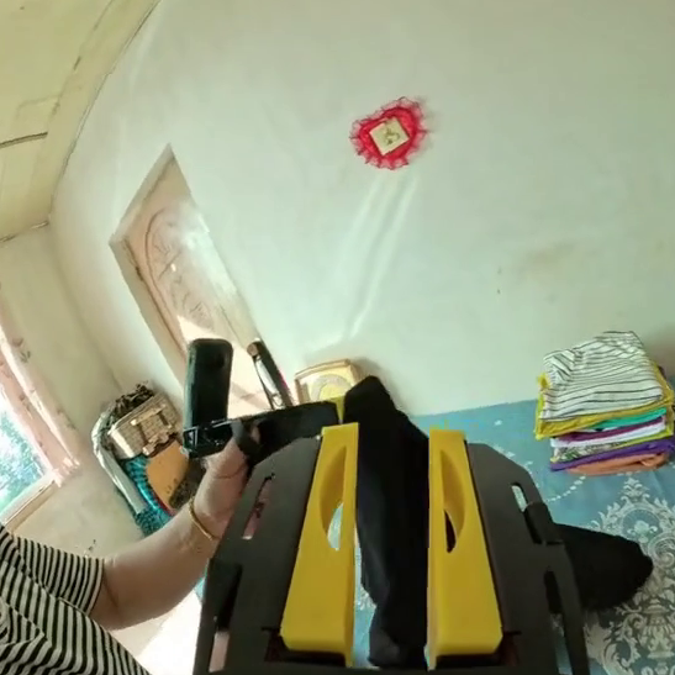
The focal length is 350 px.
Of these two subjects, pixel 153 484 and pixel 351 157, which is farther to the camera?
pixel 153 484

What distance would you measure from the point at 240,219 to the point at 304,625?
5.173ft

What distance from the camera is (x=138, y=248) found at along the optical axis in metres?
2.11

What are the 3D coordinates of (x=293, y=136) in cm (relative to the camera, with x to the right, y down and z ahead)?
(-17.6, -74.2, 120.2)

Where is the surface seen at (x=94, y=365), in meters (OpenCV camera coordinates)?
(-2.154, 0.108, 2.707)

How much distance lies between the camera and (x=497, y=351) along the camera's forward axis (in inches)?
41.34

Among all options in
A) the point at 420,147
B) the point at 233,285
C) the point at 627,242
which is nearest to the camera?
the point at 627,242

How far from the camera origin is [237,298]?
1.70m

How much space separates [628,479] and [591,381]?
227 mm

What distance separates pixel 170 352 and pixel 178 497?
1051 mm

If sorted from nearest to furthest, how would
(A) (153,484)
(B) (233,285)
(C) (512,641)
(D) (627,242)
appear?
(C) (512,641) < (D) (627,242) < (B) (233,285) < (A) (153,484)

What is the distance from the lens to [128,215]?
6.467ft

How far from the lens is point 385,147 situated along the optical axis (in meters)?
1.05

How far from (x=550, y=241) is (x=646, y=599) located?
2.961 ft

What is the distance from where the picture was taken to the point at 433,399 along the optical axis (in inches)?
48.83

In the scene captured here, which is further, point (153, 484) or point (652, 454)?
point (153, 484)

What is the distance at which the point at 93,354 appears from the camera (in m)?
2.73

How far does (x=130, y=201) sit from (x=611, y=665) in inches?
103.51

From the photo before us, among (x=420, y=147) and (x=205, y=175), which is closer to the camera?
(x=420, y=147)

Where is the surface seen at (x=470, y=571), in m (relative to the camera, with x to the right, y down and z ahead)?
(0.028, 0.048, 0.057)

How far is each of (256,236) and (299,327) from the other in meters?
0.43

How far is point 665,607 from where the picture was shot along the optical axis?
23.5cm

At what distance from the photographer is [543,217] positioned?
2.829ft
